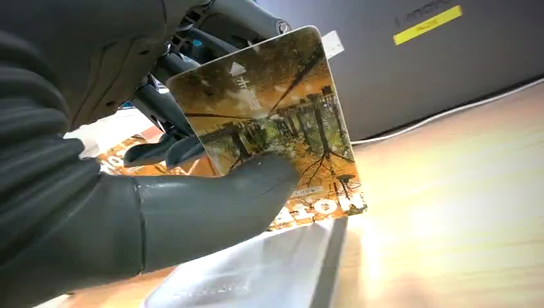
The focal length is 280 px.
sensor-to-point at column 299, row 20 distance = 348 millimeters
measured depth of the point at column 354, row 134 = 383 millimeters
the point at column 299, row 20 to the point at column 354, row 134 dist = 166 millimeters
